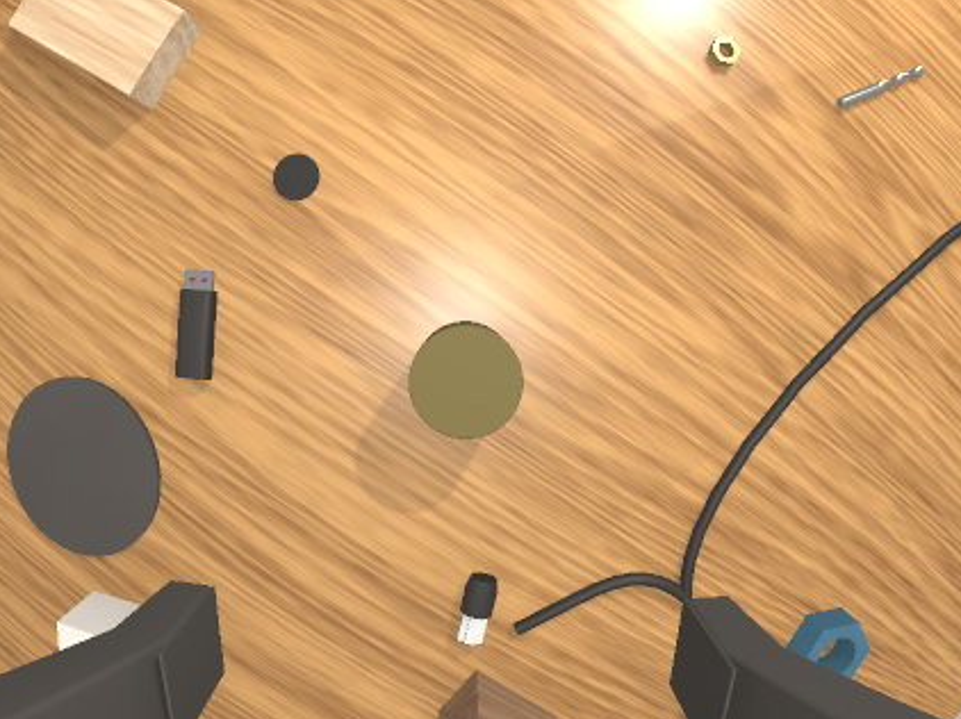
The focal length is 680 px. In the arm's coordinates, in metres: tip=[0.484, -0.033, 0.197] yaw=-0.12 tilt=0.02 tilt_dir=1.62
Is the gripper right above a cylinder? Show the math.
Cylinder: pixel (465, 381)
Going straight down, the gripper lands at: (454, 427)
Gap right in the picture ≈ 0.004 m
Gap up in the picture ≈ 0.027 m
Picture right, in the arm's axes = (cos(yaw), sin(yaw)) = (cos(-0.12), sin(-0.12)) = (0.993, -0.120)
Picture up, in the arm's axes = (-sin(yaw), cos(yaw)) = (0.120, 0.993)
Move = gap right × picture right + gap up × picture up = 0.004 × (0.993, -0.120) + 0.027 × (0.120, 0.993) = (0.007, 0.026) m
Target = tip + move = (0.484, -0.033) + (0.007, 0.026) = (0.491, -0.007) m
Distance to move = √(0.007² + 0.026²) = 0.027 m
Lined up (within 0.02 m)? 0.027 ≥ 0.02, so no
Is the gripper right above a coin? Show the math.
Coin: pixel (297, 176)
Going straight down, the gripper lands at: (454, 427)
Gap right in the picture ≈ -0.074 m
Gap up in the picture ≈ 0.111 m
Picture right, in the arm's axes = (cos(yaw), sin(yaw)) = (cos(-0.12), sin(-0.12)) = (0.993, -0.120)
Picture up, in the arm's axes = (-sin(yaw), cos(yaw)) = (0.120, 0.993)
Move = gap right × picture right + gap up × picture up = -0.074 × (0.993, -0.120) + 0.111 × (0.120, 0.993) = (-0.060, 0.119) m
Target = tip + move = (0.484, -0.033) + (-0.060, 0.119) = (0.424, 0.086) m
Distance to move = √((-0.060)² + 0.119²) = 0.133 m
Lined up (within 0.02 m)? 0.133 ≥ 0.02, so no
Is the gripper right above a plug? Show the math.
Plug: pixel (477, 608)
Going straight down, the gripper lands at: (454, 427)
Gap right in the picture ≈ 0.012 m
Gap up in the picture ≈ -0.082 m
Picture right, in the arm's axes = (cos(yaw), sin(yaw)) = (cos(-0.12), sin(-0.12)) = (0.993, -0.120)
Picture up, in the arm's axes = (-sin(yaw), cos(yaw)) = (0.120, 0.993)
Move = gap right × picture right + gap up × picture up = 0.012 × (0.993, -0.120) + (-0.082) × (0.120, 0.993) = (0.002, -0.083) m
Target = tip + move = (0.484, -0.033) + (0.002, -0.083) = (0.486, -0.116) m
Distance to move = √(0.002² + (-0.083)²) = 0.083 m
Lined up (within 0.02 m)? 0.083 ≥ 0.02, so no
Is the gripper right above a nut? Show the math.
Nut: pixel (725, 44)
Going straight down, the gripper lands at: (454, 427)
Gap right in the picture ≈ 0.123 m
Gap up in the picture ≈ 0.185 m
Picture right, in the arm's axes = (cos(yaw), sin(yaw)) = (cos(-0.12), sin(-0.12)) = (0.993, -0.120)
Picture up, in the arm's axes = (-sin(yaw), cos(yaw)) = (0.120, 0.993)
Move = gap right × picture right + gap up × picture up = 0.123 × (0.993, -0.120) + 0.185 × (0.120, 0.993) = (0.144, 0.169) m
Target = tip + move = (0.484, -0.033) + (0.144, 0.169) = (0.628, 0.136) m
Distance to move = √(0.144² + 0.169²) = 0.222 m
Lined up (within 0.02 m)? 0.222 ≥ 0.02, so no
